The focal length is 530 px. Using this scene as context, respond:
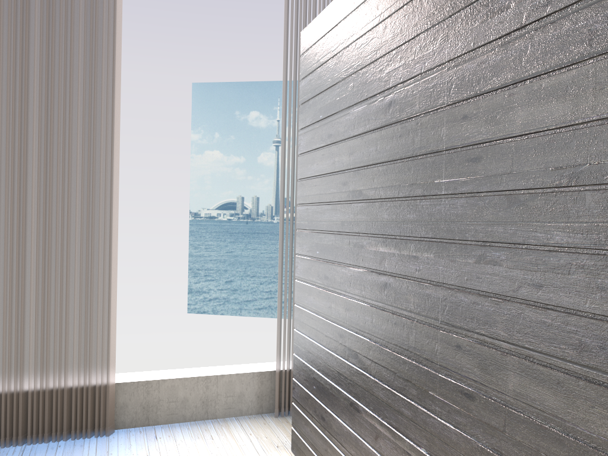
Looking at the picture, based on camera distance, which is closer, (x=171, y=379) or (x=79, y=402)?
(x=79, y=402)

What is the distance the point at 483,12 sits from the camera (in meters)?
1.35

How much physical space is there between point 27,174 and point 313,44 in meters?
1.58

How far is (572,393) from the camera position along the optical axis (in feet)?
3.52

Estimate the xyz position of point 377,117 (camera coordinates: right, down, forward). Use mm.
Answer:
(262, -396, 1884)

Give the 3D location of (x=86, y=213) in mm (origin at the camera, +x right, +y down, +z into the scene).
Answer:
(-1155, -77, 2795)

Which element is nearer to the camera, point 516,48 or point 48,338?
point 516,48

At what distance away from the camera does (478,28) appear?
137 centimetres

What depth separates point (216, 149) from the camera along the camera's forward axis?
33.2 m

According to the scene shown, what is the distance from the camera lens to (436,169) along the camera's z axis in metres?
1.54

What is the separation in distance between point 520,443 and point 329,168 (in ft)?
4.50

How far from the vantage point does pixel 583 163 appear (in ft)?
3.46

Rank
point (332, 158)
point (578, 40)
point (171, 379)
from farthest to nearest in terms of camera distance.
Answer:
1. point (171, 379)
2. point (332, 158)
3. point (578, 40)

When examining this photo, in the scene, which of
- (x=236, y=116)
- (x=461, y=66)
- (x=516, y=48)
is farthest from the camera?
(x=236, y=116)

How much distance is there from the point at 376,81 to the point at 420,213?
57cm

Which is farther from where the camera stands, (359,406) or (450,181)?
(359,406)

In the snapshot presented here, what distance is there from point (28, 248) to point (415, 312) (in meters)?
2.06

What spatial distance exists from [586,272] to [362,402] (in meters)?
1.12

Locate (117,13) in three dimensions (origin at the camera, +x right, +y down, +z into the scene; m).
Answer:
(-1.00, -1.14, 2.81)

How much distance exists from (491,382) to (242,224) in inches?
1260

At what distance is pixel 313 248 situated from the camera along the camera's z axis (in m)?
2.45

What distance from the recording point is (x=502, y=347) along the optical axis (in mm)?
1269

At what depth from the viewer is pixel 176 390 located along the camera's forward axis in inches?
119
